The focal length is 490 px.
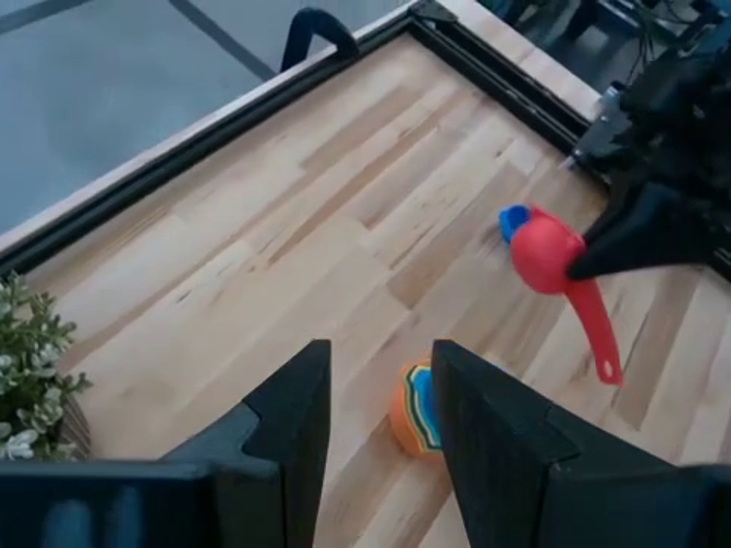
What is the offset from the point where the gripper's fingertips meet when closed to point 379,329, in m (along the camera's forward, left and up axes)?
(0.388, -0.009, -0.036)

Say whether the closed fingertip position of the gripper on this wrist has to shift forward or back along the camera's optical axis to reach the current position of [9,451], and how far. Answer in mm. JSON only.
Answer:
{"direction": "forward", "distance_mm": 86}

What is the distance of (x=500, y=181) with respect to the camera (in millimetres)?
656

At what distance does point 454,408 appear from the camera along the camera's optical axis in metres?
0.09

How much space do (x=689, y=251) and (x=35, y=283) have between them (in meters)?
0.50

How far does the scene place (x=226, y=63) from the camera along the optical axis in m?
1.77

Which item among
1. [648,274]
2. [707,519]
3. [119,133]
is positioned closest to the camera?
[707,519]

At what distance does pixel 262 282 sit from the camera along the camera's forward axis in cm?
48.3

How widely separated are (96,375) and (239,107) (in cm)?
33.4

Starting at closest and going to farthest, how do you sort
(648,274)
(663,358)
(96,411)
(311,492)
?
1. (311,492)
2. (96,411)
3. (663,358)
4. (648,274)

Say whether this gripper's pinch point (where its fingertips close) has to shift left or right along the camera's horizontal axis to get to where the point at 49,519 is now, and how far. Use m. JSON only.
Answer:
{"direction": "left", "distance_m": 0.028}

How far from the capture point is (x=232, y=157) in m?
0.54

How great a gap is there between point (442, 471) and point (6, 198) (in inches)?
55.26

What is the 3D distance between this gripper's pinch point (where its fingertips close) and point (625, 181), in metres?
0.30

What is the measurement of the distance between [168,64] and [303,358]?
1.89m

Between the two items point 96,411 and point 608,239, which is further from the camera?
point 96,411

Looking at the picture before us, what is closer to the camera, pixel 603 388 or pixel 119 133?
pixel 603 388

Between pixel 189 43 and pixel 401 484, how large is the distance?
1815 millimetres

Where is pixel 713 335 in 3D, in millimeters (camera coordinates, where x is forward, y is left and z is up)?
(639, -440, -78)

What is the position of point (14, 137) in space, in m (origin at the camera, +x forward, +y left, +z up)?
(1.383, 1.027, 0.399)

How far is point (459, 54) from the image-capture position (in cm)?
73.6

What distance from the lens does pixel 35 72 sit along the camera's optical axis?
151.3cm

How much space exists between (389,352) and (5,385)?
334 mm

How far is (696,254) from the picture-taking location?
1.024 feet

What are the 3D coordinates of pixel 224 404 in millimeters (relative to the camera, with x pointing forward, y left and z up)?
(419, 122, -112)

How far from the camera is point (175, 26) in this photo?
5.873 ft

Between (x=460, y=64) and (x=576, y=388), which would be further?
(x=460, y=64)
